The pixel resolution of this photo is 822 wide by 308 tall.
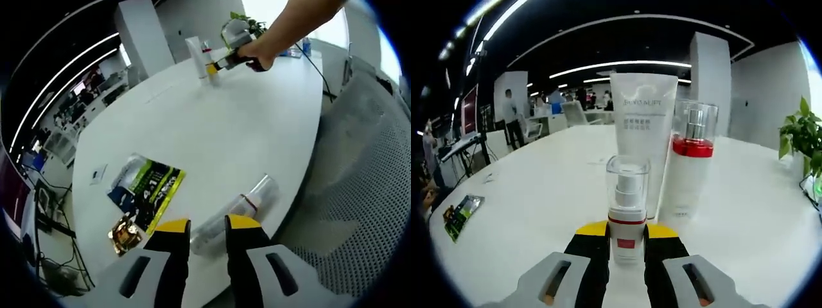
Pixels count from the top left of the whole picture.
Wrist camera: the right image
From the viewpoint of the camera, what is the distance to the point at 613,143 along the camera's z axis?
1.743 ft

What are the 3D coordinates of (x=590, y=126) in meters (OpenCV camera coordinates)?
(-0.243, -0.240, 0.911)

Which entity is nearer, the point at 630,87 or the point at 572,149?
the point at 630,87

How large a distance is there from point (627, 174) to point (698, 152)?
2.61 inches

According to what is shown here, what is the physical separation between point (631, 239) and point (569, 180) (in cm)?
23.1

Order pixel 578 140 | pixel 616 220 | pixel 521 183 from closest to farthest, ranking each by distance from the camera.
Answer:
1. pixel 616 220
2. pixel 521 183
3. pixel 578 140

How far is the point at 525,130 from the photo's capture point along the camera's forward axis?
2.209 metres

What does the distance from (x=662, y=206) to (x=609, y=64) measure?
4971 millimetres

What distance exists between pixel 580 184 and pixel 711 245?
266 mm

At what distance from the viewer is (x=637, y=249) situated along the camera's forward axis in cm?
10.4

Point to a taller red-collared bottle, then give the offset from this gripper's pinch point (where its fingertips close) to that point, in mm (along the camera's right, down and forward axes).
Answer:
[689, 160], offset (44, -56, -20)

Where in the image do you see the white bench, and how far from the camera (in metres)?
(532, 192), 0.235 metres

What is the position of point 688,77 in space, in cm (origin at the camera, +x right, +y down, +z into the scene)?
(226.0, -301.1, 382.5)

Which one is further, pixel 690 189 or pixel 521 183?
pixel 521 183

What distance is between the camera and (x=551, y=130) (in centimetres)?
246.4

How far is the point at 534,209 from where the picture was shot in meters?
0.192

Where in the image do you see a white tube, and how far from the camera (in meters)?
[643, 128], 0.111 meters

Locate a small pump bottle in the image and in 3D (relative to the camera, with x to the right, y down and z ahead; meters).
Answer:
(628,209), at (0.002, 0.033, 0.089)

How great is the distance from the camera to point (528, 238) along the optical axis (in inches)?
5.34

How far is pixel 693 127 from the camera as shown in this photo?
0.346ft

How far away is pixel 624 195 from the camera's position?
8.5 cm
